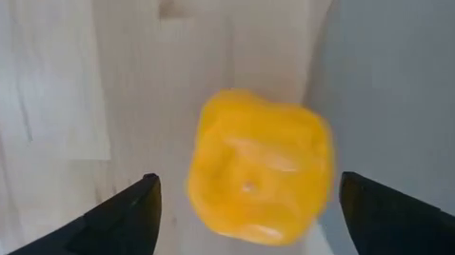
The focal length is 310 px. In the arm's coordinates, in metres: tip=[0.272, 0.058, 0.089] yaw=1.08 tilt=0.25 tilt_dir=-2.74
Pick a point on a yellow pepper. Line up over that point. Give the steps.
Yellow pepper: at (261, 174)
Going straight down, the gripper lands at: (254, 166)
Error right in the image ~ 0.003 m
Error up in the image ~ -0.003 m
Image right, in the arm's axes = (cos(yaw), sin(yaw)) = (cos(1.08), sin(1.08)) = (0.471, 0.882)
Image up, in the arm's axes = (-sin(yaw), cos(yaw)) = (-0.882, 0.471)
Move = error right * image right + error up * image up = 0.003 * (0.471, 0.882) + (-0.003) * (-0.882, 0.471) = (0.004, 0.001) m
New position = tip + move = (0.272, 0.058) + (0.004, 0.001) = (0.276, 0.059) m
Distance to move = sqrt(0.004**2 + 0.001**2) = 0.004 m
Lined up already (within 0.02 m)? 0.004 < 0.02, so yes
